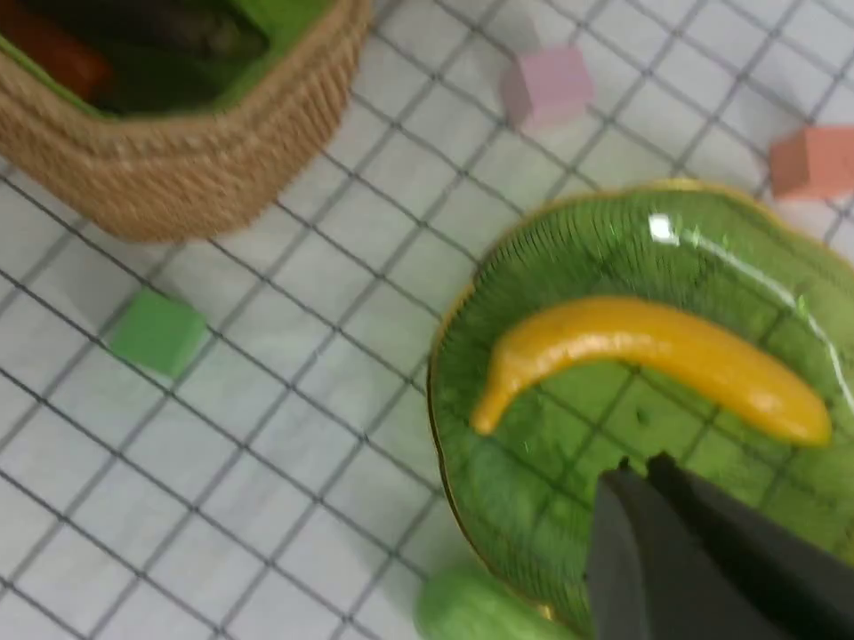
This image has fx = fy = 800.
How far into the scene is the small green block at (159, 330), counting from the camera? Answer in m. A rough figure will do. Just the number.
0.39
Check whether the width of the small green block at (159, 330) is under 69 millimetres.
yes
